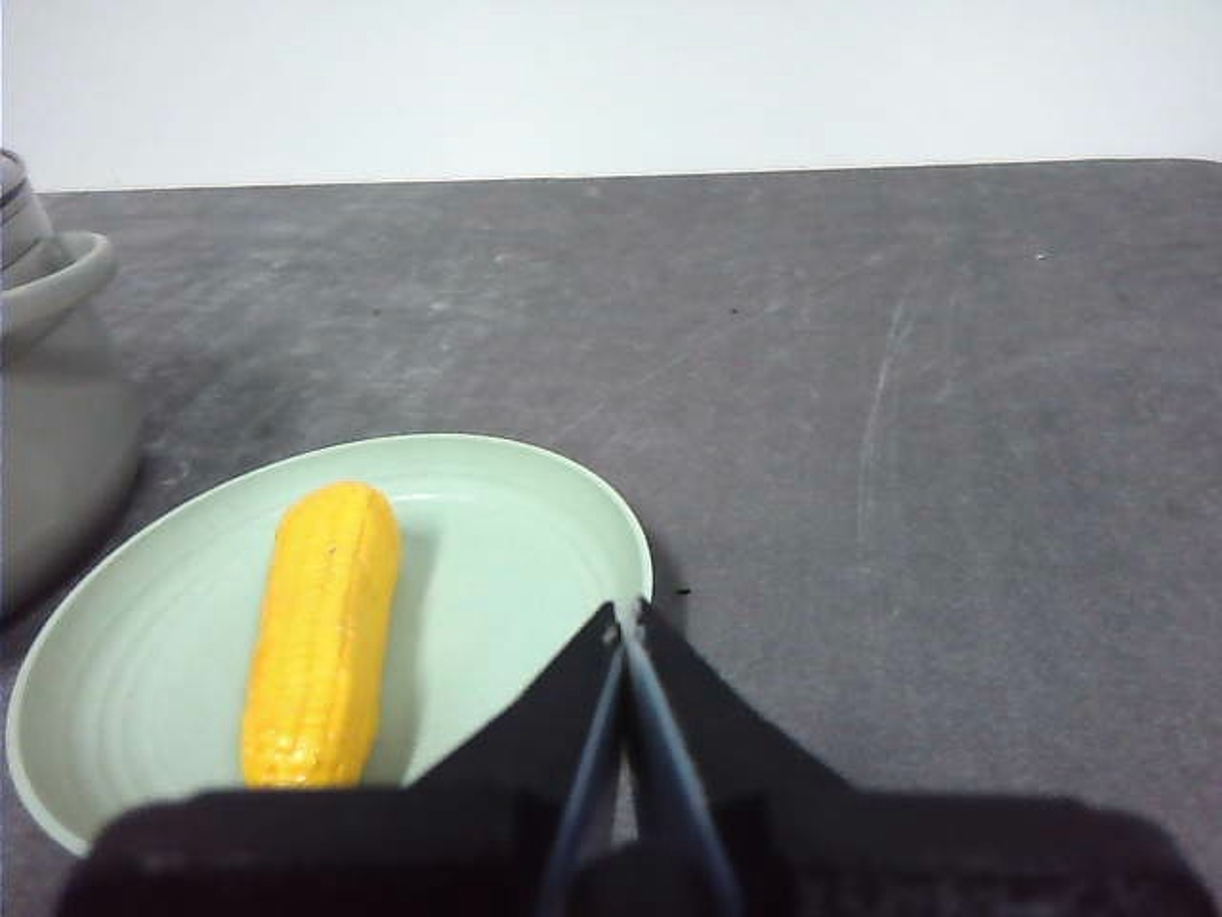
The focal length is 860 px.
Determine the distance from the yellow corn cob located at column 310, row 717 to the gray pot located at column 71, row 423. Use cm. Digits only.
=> 16.7
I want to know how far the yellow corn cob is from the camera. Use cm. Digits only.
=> 23.2
